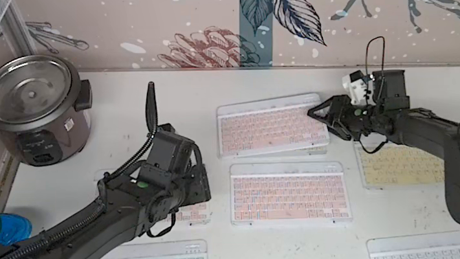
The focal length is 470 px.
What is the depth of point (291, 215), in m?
0.97
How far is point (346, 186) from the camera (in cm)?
100.8
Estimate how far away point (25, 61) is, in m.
1.00
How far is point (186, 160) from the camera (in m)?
0.73
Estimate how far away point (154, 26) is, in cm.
118.8
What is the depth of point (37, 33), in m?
1.19
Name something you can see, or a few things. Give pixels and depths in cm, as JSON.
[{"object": "blue lidded container", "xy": [7, 227], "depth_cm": 84.8}, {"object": "steel rice cooker pot", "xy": [42, 114], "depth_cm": 91.7}]
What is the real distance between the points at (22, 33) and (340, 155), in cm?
82.6
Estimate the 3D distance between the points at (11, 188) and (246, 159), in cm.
51.4
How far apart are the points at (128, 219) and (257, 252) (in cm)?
39.3
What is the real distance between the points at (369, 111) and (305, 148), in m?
0.18
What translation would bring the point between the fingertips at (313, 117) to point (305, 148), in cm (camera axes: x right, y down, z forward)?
-2.0, 7.0, -1.4
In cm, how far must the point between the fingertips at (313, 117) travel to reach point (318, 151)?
7.9
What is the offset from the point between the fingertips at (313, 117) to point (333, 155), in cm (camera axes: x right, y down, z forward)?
4.4, 8.6, -0.9
